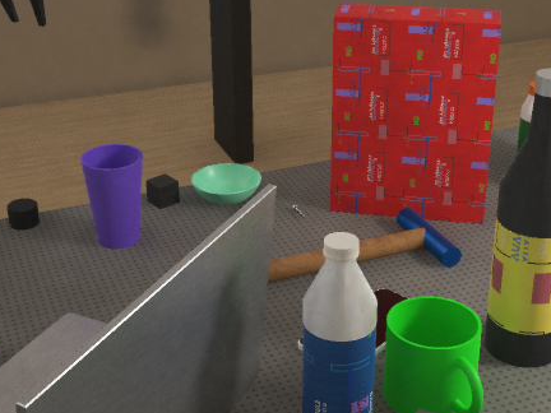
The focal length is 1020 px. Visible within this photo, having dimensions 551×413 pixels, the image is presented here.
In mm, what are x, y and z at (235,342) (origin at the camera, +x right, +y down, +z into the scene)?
(-37, 124, 939)

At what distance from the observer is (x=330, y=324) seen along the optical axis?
2.861ft

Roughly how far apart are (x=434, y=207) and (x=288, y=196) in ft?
0.651

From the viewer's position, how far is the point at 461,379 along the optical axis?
0.950 metres

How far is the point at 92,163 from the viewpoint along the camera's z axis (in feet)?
4.113

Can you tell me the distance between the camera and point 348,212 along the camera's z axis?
133.8cm

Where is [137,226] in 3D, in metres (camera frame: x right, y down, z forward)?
(-0.172, 0.024, 1.262)

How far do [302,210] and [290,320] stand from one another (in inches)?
10.08

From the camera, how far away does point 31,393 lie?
0.653 m

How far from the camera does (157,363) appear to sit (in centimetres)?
80.0

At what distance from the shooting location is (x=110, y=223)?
1.239 meters

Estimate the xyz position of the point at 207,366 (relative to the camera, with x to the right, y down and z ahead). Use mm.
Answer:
(-60, 140, 895)

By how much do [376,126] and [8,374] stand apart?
0.541m

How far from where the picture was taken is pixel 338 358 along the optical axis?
2.910ft

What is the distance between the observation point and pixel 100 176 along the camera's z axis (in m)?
1.203
